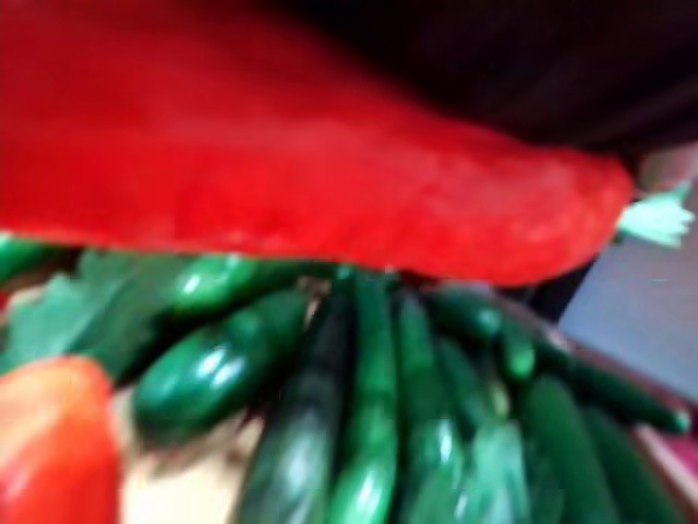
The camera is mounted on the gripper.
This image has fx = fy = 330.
[request] Please report the distance between the lens and the spot at [674, 39].
[reply] Estimated at 3.1 inches.
[request] Work out how far the spot at [285, 403] is from the camera's viewpoint.
[reply] The spot at [285, 403] sits about 5.3 inches away.
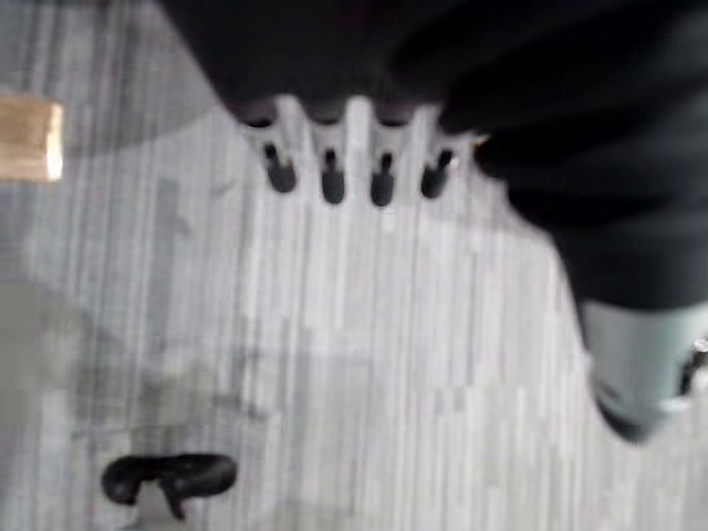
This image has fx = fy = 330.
[request] Please report the distance between the lens and the spot at [572, 273].
[reply] Estimated at 5.6 inches.
[request] Work out how far the spot at [283, 52] is from the camera's viewpoint.
[reply] The spot at [283, 52] sits about 2.9 inches away.
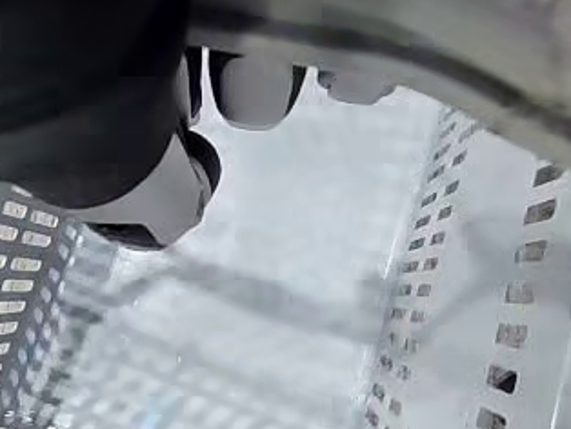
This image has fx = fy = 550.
[request] Please report the distance between the lens and the spot at [491, 124].
[reply] Estimated at 2.9 inches.
[request] Work out how far the spot at [242, 371] is from the camera's viewpoint.
[reply] The spot at [242, 371] sits about 13.5 inches away.
